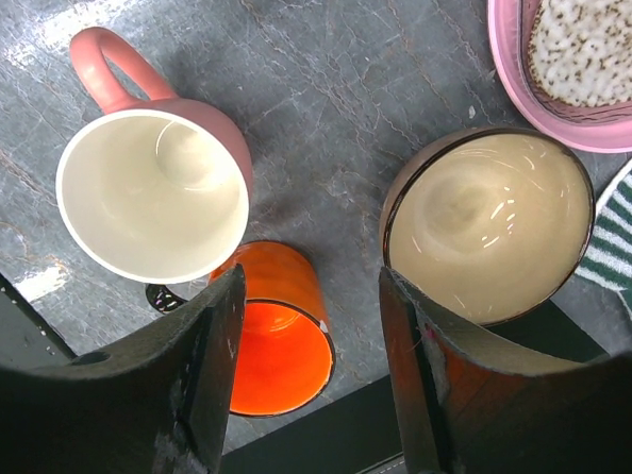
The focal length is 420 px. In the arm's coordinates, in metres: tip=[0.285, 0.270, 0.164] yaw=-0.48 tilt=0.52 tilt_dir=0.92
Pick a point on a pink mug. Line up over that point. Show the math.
Pink mug: pixel (154, 176)
Spot straight below the gripper: (293, 174)
Offset right in the picture ≈ -0.090 m
Offset up in the picture ≈ 0.004 m
Picture right, in the arm's axes = (cos(yaw), sin(yaw)) = (cos(-0.48), sin(-0.48)) = (0.887, -0.462)
Picture up, in the arm's axes = (-sin(yaw), cos(yaw)) = (0.462, 0.887)
Move = offset right × picture right + offset up × picture up = -0.090 × (0.887, -0.462) + 0.004 × (0.462, 0.887) = (-0.078, 0.045) m
Goal = tip + move = (0.285, 0.270) + (-0.078, 0.045) = (0.207, 0.315) m
Length of the move = √((-0.078)² + 0.045²) = 0.090 m
Lined up before the move (within 0.02 m)? 0.090 ≥ 0.02, so no
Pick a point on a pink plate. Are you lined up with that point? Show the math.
Pink plate: pixel (622, 128)
Spot straight below the gripper: (293, 174)
Offset right in the picture ≈ 0.217 m
Offset up in the picture ≈ 0.032 m
Picture right, in the arm's axes = (cos(yaw), sin(yaw)) = (cos(-0.48), sin(-0.48)) = (0.887, -0.462)
Picture up, in the arm's axes = (-sin(yaw), cos(yaw)) = (0.462, 0.887)
Move = offset right × picture right + offset up × picture up = 0.217 × (0.887, -0.462) + 0.032 × (0.462, 0.887) = (0.207, -0.072) m
Goal = tip + move = (0.285, 0.270) + (0.207, -0.072) = (0.492, 0.198) m
Length of the move = √(0.207² + (-0.072)²) = 0.219 m
Lined up (within 0.02 m)? 0.219 ≥ 0.02, so no
